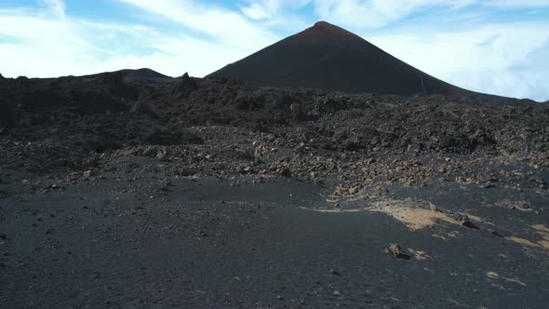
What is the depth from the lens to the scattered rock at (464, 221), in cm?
613.3
